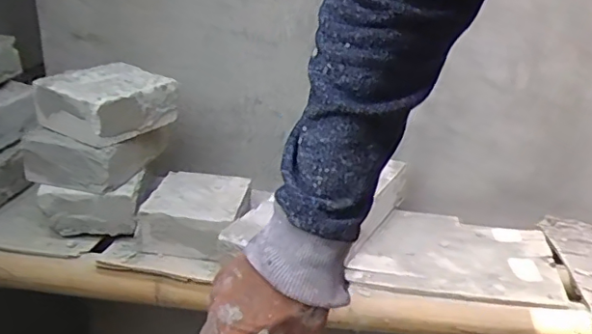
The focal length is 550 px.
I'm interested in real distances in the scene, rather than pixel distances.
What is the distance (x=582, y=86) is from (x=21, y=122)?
1362mm

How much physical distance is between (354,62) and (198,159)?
0.99 metres

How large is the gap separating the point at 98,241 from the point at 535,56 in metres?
1.17

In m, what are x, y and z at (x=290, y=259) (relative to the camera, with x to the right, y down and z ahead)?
(-0.004, 0.064, 0.386)

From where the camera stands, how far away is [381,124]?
0.38m

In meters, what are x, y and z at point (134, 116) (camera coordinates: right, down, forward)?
(-0.328, -0.103, 1.122)

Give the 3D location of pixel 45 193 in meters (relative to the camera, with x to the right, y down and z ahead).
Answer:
(-0.505, 0.054, 1.114)

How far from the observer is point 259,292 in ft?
1.29

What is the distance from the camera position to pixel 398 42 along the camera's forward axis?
35.6 centimetres

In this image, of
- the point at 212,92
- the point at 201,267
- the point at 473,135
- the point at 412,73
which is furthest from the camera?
the point at 473,135

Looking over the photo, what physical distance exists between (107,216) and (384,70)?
2.977 feet

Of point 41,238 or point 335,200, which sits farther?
point 41,238

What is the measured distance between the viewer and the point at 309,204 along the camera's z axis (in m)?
0.37

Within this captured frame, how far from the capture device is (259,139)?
1.37 meters

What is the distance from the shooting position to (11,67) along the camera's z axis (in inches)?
56.63

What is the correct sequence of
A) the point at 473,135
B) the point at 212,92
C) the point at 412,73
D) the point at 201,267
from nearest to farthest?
the point at 412,73
the point at 201,267
the point at 212,92
the point at 473,135

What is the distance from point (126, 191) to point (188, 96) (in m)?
0.26

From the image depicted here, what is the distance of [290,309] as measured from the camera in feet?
1.26

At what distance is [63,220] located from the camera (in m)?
1.12

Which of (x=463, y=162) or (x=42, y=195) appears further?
(x=463, y=162)

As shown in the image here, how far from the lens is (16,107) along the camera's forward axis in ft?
3.79

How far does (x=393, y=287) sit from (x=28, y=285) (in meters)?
0.74

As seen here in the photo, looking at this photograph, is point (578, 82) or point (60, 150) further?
point (578, 82)
